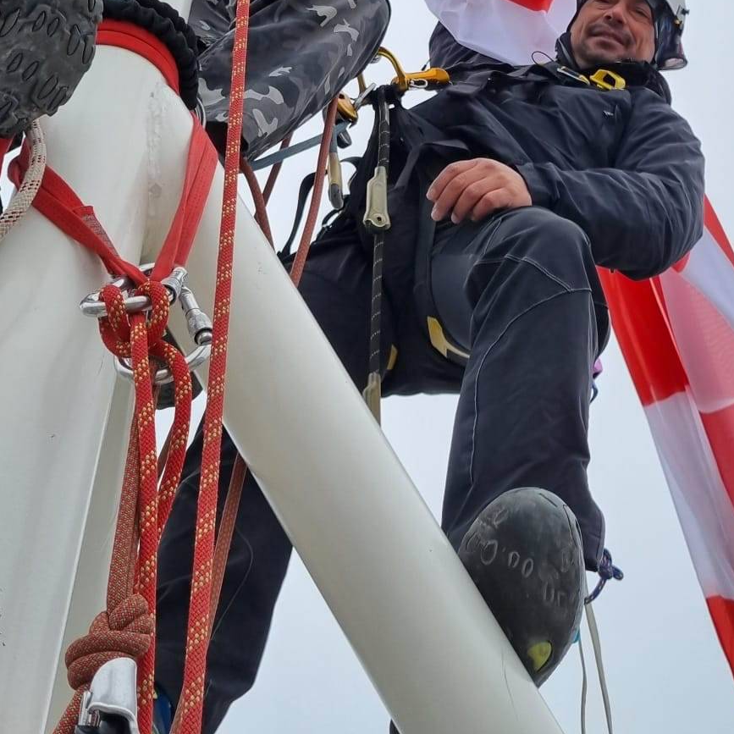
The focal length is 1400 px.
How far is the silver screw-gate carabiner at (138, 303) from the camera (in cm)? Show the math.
Edges: (117, 277), (171, 385)
Physical span ≈ 12.5 cm
Apparent span = √((171 − 117)² + (385 − 277)²) = 121 px
Depth = focal length × physical span ÷ apparent span = 1400 × 12.5 ÷ 121 = 144.6 cm
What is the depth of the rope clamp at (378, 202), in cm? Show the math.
Edges: (377, 166), (377, 231)
Physical span ≈ 12.7 cm
Apparent span = 231 − 166 = 65 px
Depth = focal length × physical span ÷ apparent span = 1400 × 12.7 ÷ 65 = 273.5 cm
